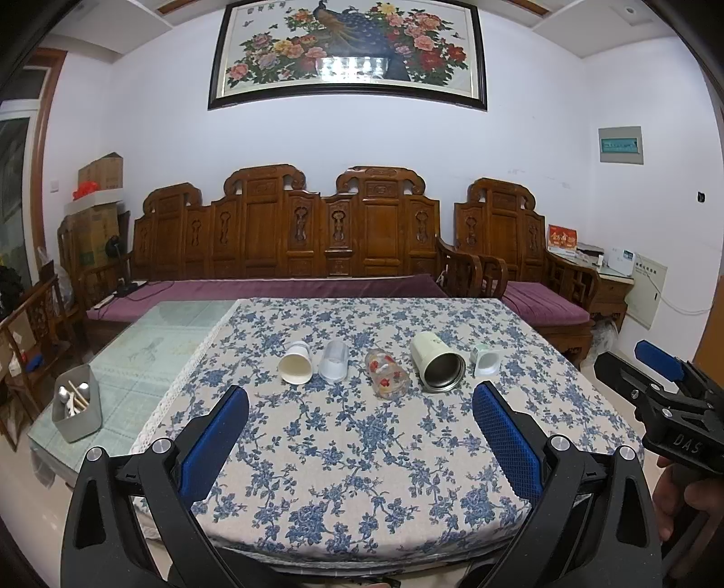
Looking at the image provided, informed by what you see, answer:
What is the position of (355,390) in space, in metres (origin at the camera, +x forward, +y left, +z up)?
(0.536, 0.012, -0.165)

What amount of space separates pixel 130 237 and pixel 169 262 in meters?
0.52

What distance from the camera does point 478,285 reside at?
106.5 cm

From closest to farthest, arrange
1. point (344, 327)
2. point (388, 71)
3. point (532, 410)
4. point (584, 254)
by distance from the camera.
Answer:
1. point (532, 410)
2. point (344, 327)
3. point (388, 71)
4. point (584, 254)

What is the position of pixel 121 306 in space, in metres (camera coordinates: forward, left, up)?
(1.105, 1.311, 0.005)

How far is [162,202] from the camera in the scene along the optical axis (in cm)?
145.6

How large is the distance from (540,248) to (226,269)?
207.1 cm

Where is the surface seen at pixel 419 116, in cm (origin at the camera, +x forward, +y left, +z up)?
(139.2, -35.8, 117.3)

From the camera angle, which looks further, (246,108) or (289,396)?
(246,108)

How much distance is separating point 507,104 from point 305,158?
1.44m

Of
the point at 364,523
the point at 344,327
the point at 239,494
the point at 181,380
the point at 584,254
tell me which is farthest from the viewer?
the point at 584,254

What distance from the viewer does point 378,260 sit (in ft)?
5.26

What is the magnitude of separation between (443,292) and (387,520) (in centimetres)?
125.4

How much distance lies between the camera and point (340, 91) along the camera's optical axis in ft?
4.29

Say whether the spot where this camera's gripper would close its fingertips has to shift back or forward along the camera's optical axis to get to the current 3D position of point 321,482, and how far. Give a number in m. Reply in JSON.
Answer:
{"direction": "forward", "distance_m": 0.208}

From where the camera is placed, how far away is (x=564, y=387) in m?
0.51

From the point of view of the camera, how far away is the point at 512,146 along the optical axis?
1.45m

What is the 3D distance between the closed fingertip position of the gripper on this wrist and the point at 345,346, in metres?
0.50

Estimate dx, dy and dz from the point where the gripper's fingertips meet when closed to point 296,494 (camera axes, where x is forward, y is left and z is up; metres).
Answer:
(0.185, 0.090, -0.225)

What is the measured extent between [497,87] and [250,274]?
209.0 cm

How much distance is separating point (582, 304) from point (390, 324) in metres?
1.25

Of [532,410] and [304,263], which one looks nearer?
[532,410]

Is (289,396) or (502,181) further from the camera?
(502,181)

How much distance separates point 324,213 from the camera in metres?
1.55

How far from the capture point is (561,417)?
424 millimetres

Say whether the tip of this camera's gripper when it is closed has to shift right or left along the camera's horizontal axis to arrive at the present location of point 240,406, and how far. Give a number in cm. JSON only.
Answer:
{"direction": "left", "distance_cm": 5.1}

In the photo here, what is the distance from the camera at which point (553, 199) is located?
1554mm
